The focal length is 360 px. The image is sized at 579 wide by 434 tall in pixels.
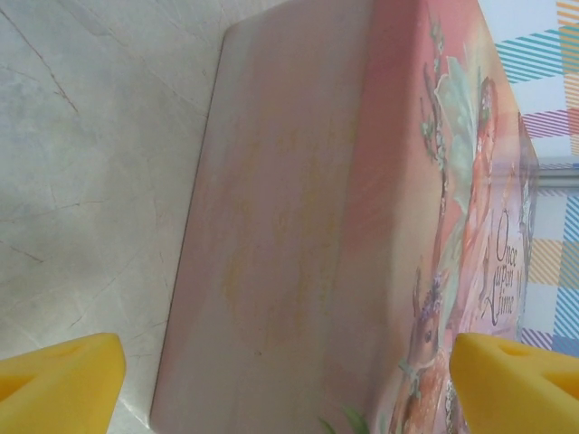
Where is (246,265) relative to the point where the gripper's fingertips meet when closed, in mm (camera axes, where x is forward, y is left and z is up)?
(19, 13, 20)

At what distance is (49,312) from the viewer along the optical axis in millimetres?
106

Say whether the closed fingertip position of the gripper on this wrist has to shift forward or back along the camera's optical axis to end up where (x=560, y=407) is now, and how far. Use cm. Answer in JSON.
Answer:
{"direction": "back", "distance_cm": 3.4}

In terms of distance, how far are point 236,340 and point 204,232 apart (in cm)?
4.1

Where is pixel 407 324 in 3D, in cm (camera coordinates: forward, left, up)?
(8.7, -3.0, -2.6)

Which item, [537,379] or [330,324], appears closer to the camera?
[537,379]

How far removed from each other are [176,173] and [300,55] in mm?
62

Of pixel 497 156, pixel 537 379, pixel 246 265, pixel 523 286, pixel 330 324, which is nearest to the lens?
pixel 537 379

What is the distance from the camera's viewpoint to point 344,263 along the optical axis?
8.8 centimetres

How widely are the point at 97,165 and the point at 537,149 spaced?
70.7cm

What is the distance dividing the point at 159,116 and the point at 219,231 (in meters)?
0.047

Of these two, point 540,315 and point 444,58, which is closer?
point 444,58

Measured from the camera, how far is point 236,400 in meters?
0.105

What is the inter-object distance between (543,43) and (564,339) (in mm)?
528

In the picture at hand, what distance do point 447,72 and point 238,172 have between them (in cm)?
7.1

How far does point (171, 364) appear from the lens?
0.130 meters

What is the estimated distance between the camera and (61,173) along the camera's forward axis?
10.5cm

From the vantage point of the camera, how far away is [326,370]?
8.6 centimetres

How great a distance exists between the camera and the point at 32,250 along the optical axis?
3.99 inches

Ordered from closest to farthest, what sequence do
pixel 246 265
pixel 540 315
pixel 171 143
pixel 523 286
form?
pixel 246 265 → pixel 171 143 → pixel 523 286 → pixel 540 315

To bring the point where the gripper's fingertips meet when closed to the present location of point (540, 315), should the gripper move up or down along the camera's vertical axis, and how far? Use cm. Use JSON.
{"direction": "down", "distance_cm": 14.7}

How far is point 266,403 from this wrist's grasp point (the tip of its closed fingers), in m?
0.017

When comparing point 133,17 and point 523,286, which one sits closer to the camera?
point 133,17

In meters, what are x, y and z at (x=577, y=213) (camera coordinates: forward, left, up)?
(0.661, -0.551, 0.008)

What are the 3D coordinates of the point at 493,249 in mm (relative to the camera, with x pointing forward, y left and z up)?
(159, -95, -14)

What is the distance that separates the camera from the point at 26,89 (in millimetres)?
98

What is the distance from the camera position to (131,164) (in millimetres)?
121
